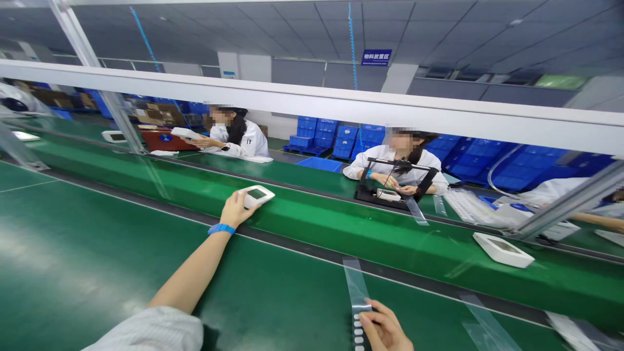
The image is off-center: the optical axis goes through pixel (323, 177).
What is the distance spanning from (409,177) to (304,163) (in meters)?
1.129

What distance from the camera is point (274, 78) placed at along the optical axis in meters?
3.943

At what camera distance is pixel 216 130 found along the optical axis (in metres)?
1.100

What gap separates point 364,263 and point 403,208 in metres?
0.402

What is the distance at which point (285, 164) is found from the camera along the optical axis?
1.070 metres

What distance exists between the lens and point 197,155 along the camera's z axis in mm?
1137

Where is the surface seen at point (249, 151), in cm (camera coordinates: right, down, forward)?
(-53.9, -24.9, 111.0)

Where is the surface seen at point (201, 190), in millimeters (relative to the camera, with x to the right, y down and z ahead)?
(-859, 119, 1069)

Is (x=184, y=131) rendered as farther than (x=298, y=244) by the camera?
Yes

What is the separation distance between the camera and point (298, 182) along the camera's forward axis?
109.2cm

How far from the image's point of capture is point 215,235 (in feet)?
1.281

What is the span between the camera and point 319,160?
178.3cm

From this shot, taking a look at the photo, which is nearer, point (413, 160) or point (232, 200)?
point (232, 200)

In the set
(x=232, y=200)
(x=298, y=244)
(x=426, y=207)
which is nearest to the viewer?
(x=298, y=244)

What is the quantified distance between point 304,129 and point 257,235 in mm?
4126

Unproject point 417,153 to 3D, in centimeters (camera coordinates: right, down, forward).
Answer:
(48.8, -16.8, 78.7)

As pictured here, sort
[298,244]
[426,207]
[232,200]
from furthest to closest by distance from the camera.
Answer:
[426,207] > [232,200] > [298,244]

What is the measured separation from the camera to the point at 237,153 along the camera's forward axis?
102.4 cm

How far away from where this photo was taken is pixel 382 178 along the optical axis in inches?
32.13

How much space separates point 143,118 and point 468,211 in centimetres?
755.2

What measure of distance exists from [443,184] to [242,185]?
1271mm

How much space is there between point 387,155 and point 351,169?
0.243 m
